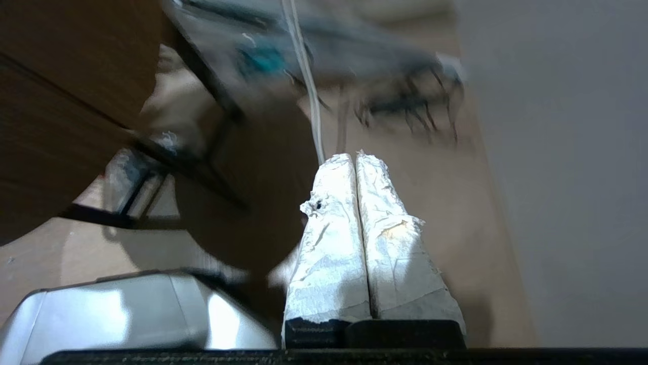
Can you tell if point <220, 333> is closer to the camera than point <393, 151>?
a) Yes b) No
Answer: a)
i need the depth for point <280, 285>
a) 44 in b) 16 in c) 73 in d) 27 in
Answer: d)
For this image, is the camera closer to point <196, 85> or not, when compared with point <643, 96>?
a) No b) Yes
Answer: a)
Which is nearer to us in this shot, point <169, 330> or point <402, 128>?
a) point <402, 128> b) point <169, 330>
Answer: b)
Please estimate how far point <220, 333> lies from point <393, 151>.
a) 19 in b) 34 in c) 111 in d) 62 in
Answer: a)
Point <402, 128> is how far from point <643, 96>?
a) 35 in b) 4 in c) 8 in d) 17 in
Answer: d)
